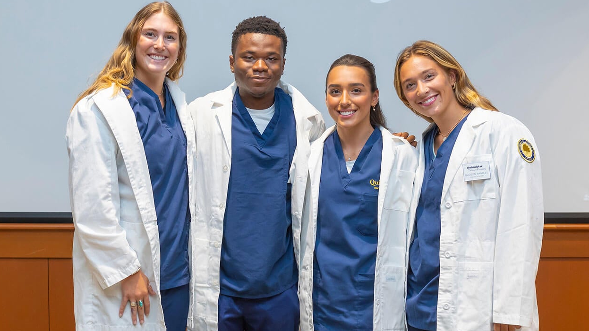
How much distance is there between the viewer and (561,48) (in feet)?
8.18

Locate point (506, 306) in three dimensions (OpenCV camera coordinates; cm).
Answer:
(62, 41, 143)

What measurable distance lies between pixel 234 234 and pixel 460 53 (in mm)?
1537

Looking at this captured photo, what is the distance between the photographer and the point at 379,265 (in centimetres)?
167

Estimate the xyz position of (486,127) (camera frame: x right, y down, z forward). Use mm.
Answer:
(608, -120, 1551)

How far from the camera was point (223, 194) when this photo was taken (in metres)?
1.76

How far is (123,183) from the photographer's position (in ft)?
5.12

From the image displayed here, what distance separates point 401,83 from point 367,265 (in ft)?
2.16

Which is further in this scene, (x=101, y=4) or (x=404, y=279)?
(x=101, y=4)

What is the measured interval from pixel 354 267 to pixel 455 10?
1529mm

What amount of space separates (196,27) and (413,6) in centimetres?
111

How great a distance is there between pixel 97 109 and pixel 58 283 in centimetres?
121

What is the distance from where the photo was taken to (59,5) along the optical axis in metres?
2.43

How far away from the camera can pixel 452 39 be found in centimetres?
250

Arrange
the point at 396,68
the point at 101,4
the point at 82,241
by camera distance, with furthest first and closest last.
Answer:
the point at 101,4
the point at 396,68
the point at 82,241

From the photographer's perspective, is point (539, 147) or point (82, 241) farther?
point (539, 147)

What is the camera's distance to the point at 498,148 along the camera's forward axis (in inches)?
59.1

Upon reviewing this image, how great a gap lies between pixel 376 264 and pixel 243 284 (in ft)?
1.55

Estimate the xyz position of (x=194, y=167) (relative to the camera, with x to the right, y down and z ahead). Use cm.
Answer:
(-35, 1, 173)

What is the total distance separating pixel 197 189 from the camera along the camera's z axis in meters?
1.80

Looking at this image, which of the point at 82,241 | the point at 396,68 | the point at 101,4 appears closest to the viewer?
the point at 82,241

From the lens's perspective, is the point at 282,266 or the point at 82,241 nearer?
the point at 82,241

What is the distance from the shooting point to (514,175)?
1458 mm
